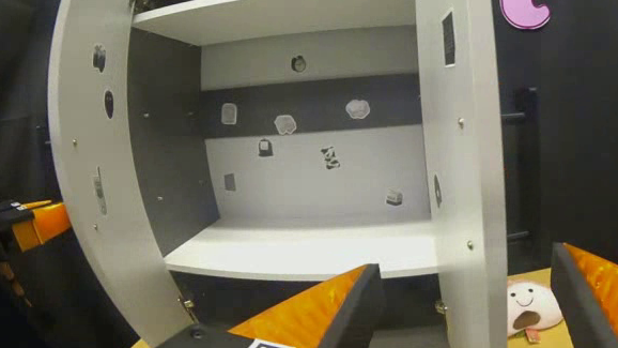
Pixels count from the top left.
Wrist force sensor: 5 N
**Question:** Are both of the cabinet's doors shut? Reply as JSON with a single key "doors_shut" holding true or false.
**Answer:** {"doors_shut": false}

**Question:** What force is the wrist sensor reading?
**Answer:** 5 N

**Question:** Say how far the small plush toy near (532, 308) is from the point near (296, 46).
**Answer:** 15.4 inches

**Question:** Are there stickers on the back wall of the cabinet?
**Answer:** Yes, several small stickers are on the back wall.

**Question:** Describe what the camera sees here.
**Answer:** A white and dark grey cabinet stands open, with small stickers on its doors and back panel and nothing sitting on its main shelf. Orange and black gripper parts show along the lower part of the view. A pale object with a smiling face rests on a light wood-coloured surface at the lower right.

